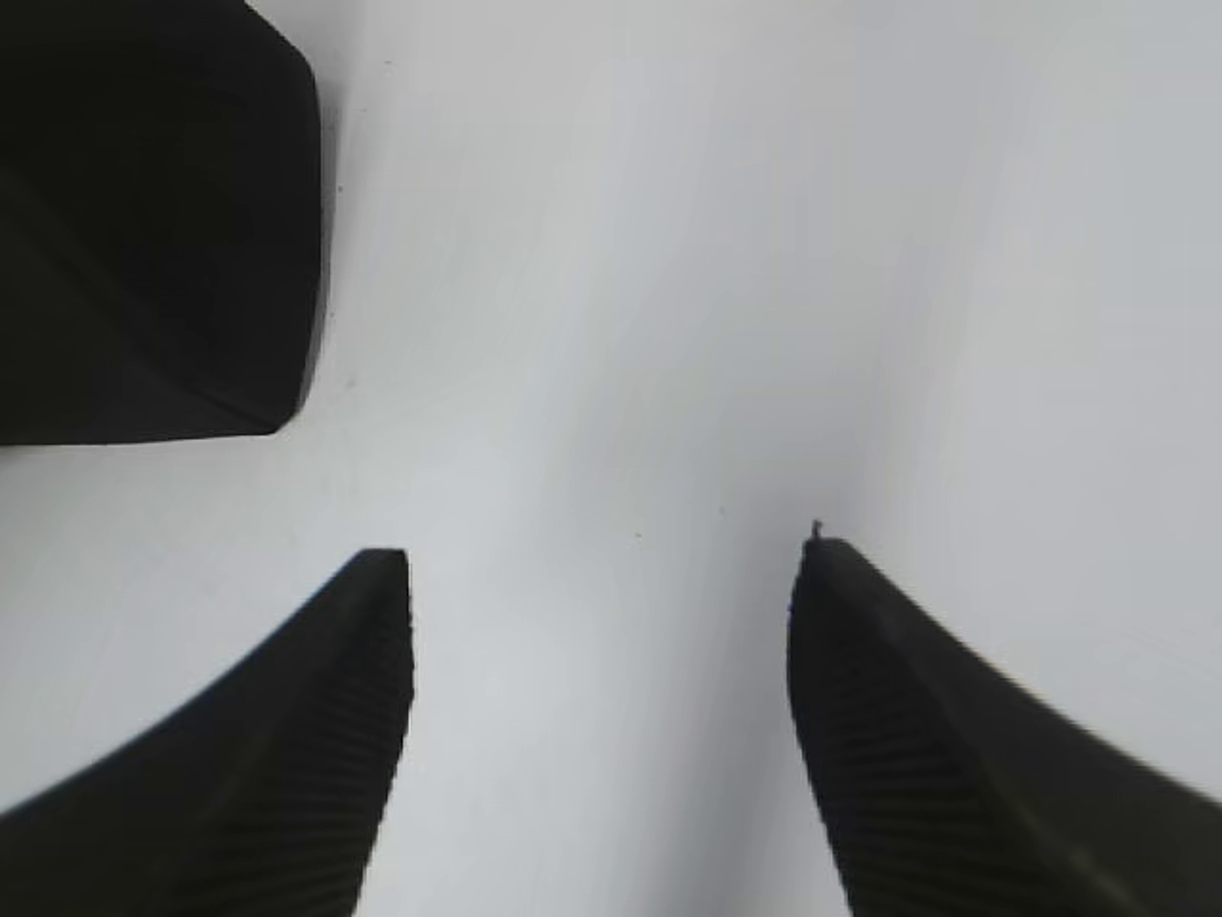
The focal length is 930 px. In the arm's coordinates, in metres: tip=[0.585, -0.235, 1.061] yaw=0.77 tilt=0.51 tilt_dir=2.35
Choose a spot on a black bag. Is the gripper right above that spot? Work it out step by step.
Black bag: pixel (144, 232)
Spot straight below the gripper: (597, 537)
Gap right in the picture ≈ -0.133 m
Gap up in the picture ≈ 0.094 m
Picture right, in the arm's axes = (cos(yaw), sin(yaw)) = (cos(0.77), sin(0.77)) = (0.718, 0.696)
Picture up, in the arm's axes = (-sin(yaw), cos(yaw)) = (-0.696, 0.718)
Move = gap right × picture right + gap up × picture up = -0.133 × (0.718, 0.696) + 0.094 × (-0.696, 0.718) = (-0.161, -0.025) m
New position = tip + move = (0.585, -0.235) + (-0.161, -0.025) = (0.424, -0.260) m
Distance to move = √((-0.161)² + (-0.025)²) = 0.163 m
Lined up (within 0.02 m)? 0.163 ≥ 0.02, so no
